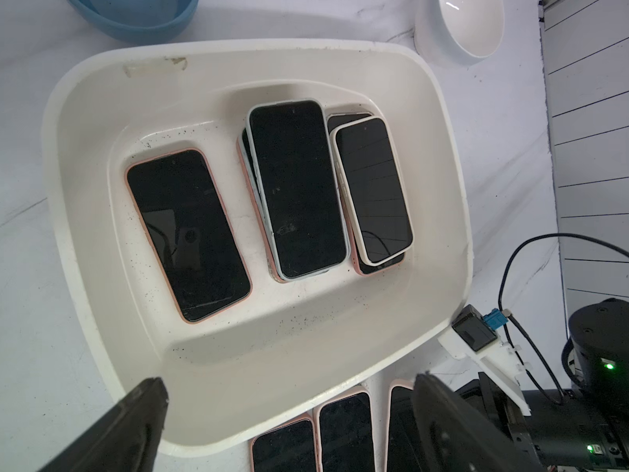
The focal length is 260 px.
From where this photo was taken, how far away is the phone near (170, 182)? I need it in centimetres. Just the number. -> 25.2
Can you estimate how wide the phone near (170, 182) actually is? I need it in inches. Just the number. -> 2.9
